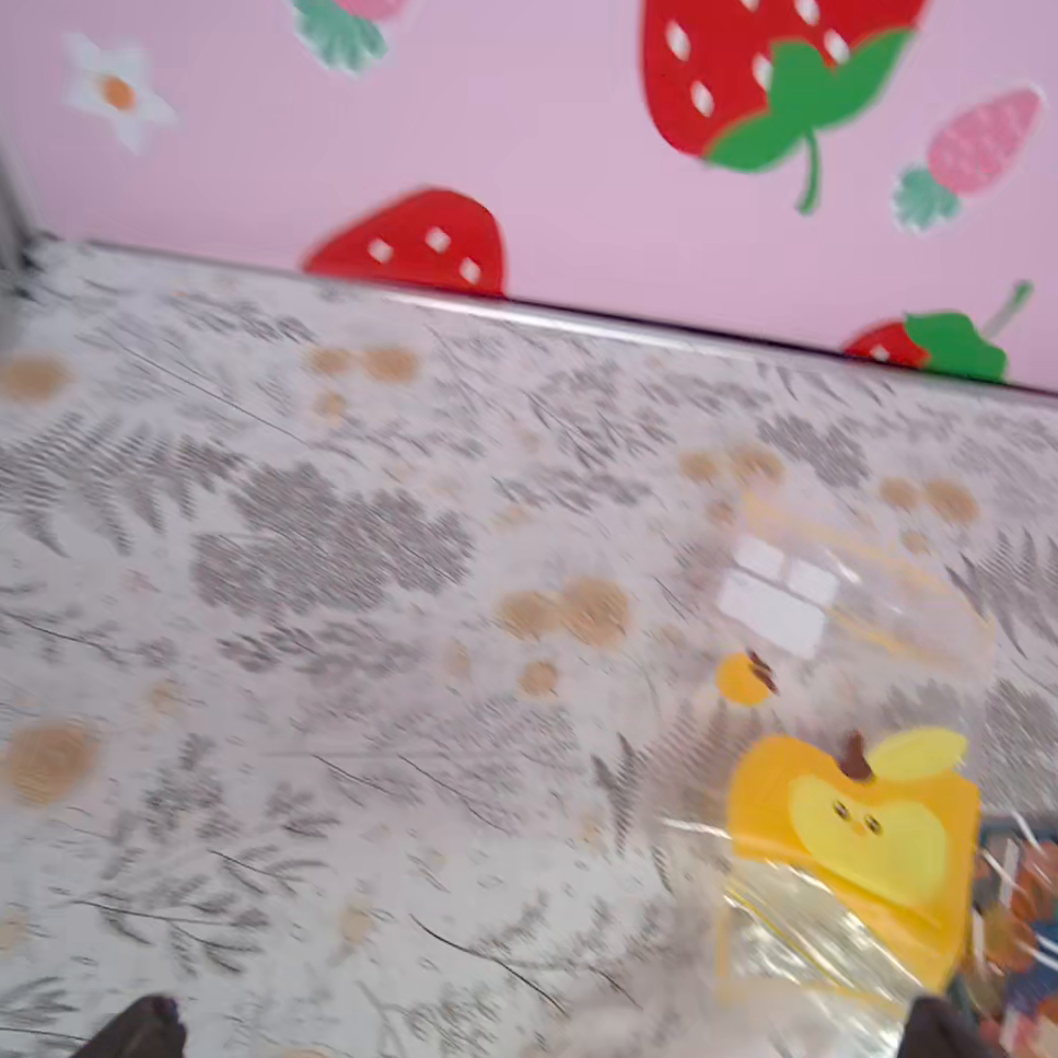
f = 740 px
To pick up the ziploc bag at x=817, y=805, how wide is it across?
Answer: My estimate is 14.4 centimeters.
Please estimate the real-world length of the ziploc bag at x=817, y=805, taking its longest visible dimension.
Answer: It comes to about 28.0 centimeters.
What's the distance from my viewpoint to the ziploc bag at x=817, y=805?
Answer: Its depth is about 34.6 centimeters.
